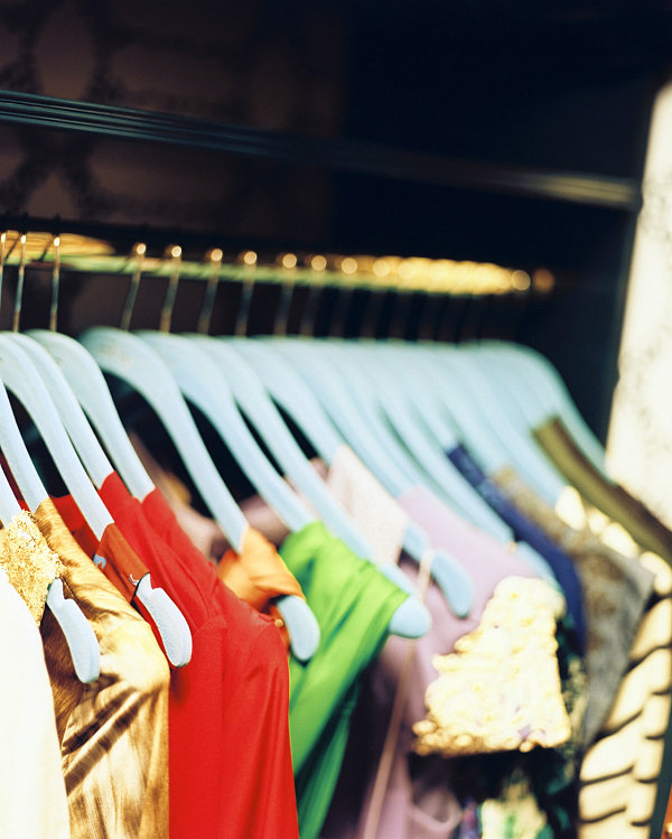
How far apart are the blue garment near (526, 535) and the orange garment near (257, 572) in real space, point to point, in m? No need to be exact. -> 0.25
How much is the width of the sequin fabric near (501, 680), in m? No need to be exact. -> 0.13
